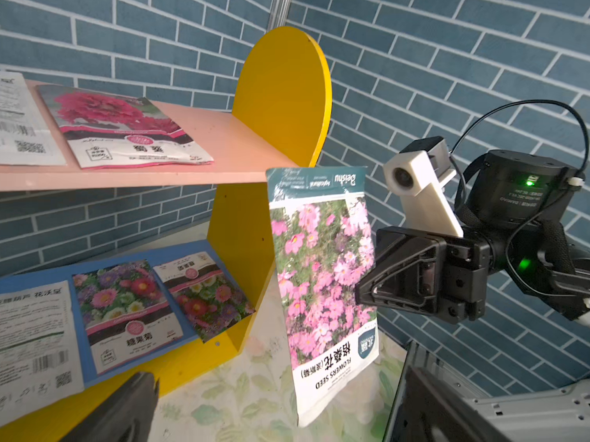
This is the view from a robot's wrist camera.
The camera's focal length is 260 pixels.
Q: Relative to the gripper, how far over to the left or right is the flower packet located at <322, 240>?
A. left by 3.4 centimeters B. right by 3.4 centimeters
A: B. right by 3.4 centimeters
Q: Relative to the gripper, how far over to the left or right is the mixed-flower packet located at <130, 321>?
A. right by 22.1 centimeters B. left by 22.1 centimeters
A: B. left by 22.1 centimeters
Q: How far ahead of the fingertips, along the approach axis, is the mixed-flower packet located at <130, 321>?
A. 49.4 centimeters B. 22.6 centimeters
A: B. 22.6 centimeters
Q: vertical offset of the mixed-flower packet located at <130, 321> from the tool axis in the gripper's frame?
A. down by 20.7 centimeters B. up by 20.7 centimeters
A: A. down by 20.7 centimeters
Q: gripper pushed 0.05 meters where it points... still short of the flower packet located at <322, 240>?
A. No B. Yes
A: B. Yes
